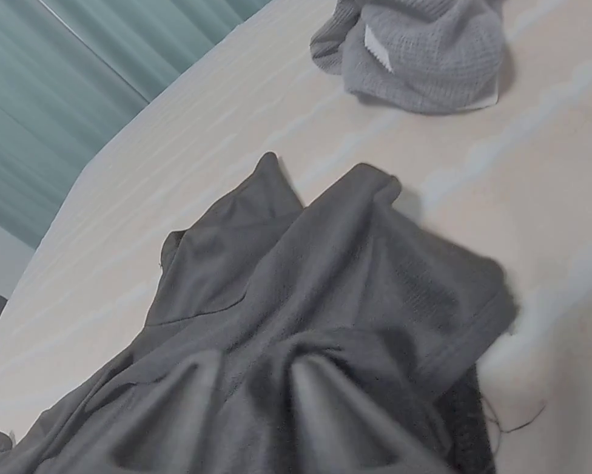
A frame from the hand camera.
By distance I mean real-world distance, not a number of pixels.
[request] How far are the spot at pixel 283,87 and the spot at pixel 261,320 from each other? Reply in plain English.
[reply] Straight-line distance, the spot at pixel 283,87 to the spot at pixel 261,320: 27.8 cm.
[request] For this image, determine the depth of the spot at pixel 396,79. Answer in a sentence.
[reply] Relative to the camera, the spot at pixel 396,79 sits at a depth of 18.0 cm.
[request] distance camera the spot at pixel 233,261
Answer in a sentence.
[reply] The spot at pixel 233,261 lies at roughly 18.6 cm from the camera.
[request] Find the real distance, not the image one, between the spot at pixel 233,261 and the spot at pixel 233,142. Answer in a sentence.
[reply] The distance of the spot at pixel 233,261 from the spot at pixel 233,142 is about 18.5 cm.
